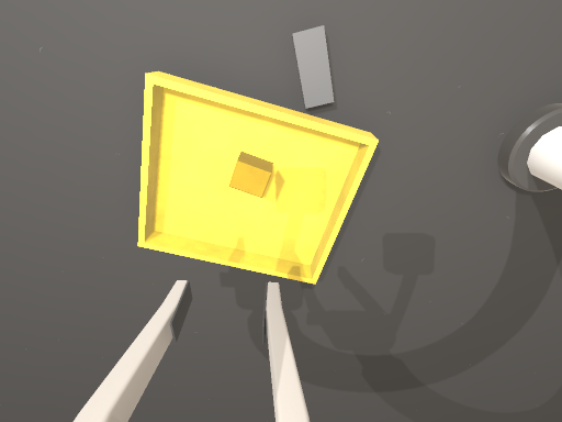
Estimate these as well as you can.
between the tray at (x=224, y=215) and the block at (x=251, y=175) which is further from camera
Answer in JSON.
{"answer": "tray"}
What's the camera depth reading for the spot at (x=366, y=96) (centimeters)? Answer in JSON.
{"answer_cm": 28.7}
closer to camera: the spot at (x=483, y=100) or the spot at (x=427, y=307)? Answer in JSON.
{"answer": "spot at (x=483, y=100)"}
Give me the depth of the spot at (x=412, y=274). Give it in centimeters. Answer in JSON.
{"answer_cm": 39.7}
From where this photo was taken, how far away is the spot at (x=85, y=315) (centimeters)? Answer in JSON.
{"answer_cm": 44.1}
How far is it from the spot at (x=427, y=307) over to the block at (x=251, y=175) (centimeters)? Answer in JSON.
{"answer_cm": 33.2}
